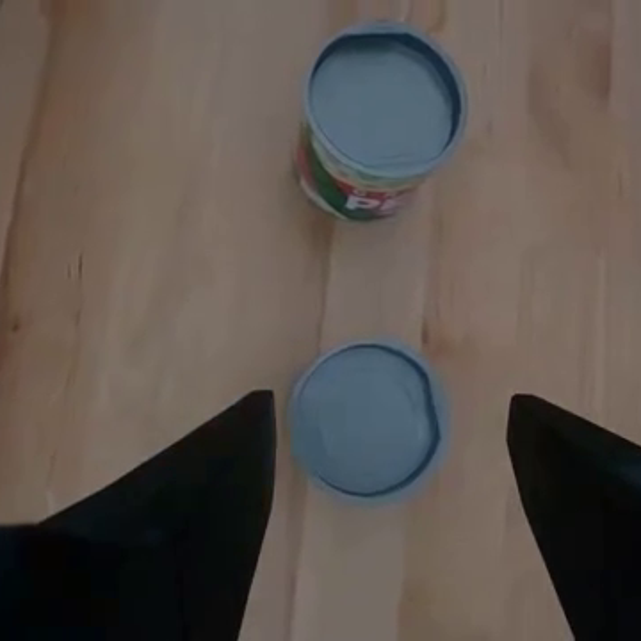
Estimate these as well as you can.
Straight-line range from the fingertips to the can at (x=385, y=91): 16 cm.
